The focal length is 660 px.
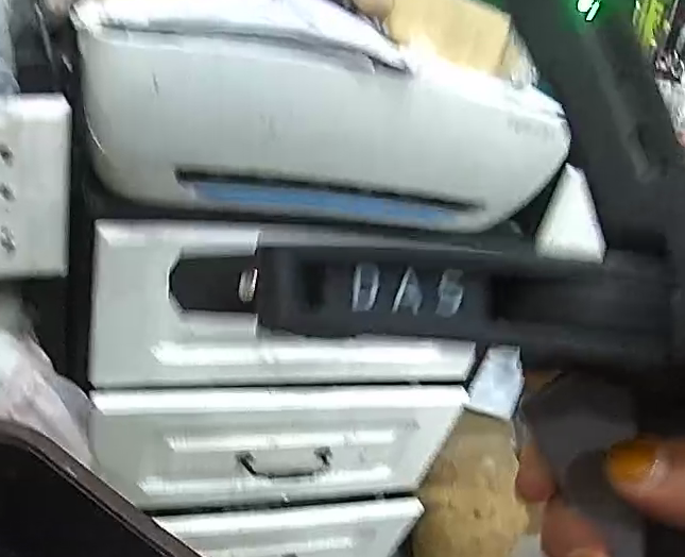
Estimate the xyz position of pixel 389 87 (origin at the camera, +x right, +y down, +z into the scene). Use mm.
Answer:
(40, -140, 469)

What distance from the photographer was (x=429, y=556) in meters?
0.925

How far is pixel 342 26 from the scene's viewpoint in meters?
0.479

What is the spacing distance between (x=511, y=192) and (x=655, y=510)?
47.4cm

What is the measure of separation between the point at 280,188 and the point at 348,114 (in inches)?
3.41

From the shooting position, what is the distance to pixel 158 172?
475 mm

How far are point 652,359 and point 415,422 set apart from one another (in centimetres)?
64.7

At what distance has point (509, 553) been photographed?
36.74 inches

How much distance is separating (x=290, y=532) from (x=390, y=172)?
0.462m

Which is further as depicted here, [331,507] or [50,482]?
[331,507]

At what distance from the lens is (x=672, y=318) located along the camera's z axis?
0.388 ft

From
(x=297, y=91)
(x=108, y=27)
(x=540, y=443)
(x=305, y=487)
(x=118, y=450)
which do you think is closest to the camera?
(x=540, y=443)

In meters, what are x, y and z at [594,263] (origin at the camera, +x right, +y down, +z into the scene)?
(0.049, -0.005, 0.121)

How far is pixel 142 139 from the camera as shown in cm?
44.7

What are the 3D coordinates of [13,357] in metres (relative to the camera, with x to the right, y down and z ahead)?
(-0.279, 0.061, 0.503)

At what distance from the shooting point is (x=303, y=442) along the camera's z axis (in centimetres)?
69.8

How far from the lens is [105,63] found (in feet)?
1.331

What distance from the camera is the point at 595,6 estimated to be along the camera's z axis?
0.129 m

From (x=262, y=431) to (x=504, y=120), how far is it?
1.292ft

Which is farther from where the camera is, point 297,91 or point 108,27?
point 297,91

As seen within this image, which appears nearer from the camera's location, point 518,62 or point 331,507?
point 518,62

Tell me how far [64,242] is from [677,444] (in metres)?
0.453

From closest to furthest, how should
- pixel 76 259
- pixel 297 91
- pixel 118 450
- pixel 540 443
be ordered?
pixel 540 443 → pixel 297 91 → pixel 76 259 → pixel 118 450
